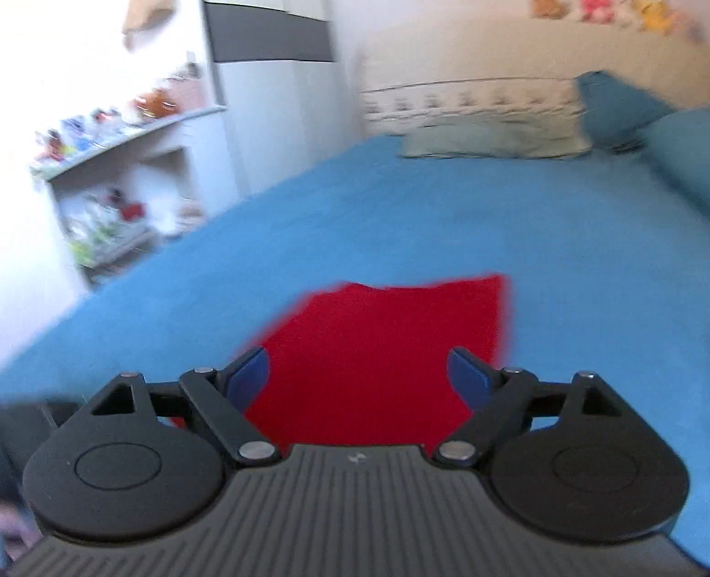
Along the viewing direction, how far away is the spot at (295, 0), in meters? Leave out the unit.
1.158
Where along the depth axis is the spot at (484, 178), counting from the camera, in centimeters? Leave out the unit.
76.9
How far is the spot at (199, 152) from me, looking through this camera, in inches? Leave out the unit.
36.5
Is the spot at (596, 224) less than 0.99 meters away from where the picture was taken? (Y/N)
Y.
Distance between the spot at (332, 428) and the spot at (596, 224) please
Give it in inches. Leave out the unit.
20.2
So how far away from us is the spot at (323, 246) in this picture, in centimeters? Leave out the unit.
54.2
